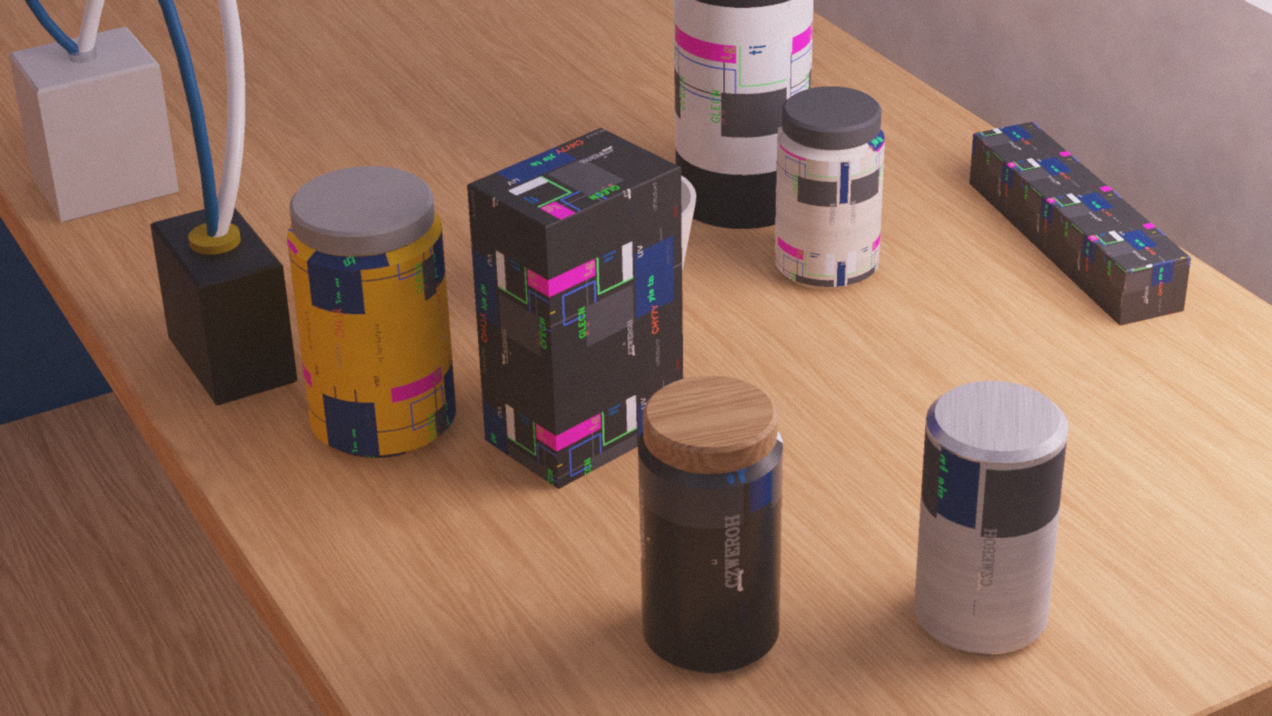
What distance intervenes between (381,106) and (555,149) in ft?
1.454

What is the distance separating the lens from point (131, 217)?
4.768ft

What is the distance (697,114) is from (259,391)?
0.333 m

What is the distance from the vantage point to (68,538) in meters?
2.598

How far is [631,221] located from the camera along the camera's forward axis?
44.94 inches

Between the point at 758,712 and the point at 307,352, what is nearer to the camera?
the point at 758,712

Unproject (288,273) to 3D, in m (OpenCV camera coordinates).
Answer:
(-0.220, -0.054, 1.389)

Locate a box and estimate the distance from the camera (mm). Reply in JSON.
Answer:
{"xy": [1079, 223], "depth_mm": 1342}

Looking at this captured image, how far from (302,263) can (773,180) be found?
37.0cm

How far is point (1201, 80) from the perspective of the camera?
1438 millimetres

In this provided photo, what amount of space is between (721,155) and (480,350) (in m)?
0.276

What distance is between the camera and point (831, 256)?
4.388 feet

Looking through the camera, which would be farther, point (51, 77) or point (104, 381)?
point (104, 381)

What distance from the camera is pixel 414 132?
154.9cm

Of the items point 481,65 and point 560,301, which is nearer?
point 560,301

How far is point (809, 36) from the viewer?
1381mm

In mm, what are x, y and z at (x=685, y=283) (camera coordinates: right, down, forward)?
(31, -46, 1367)

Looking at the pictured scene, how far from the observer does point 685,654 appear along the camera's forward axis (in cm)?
105.0
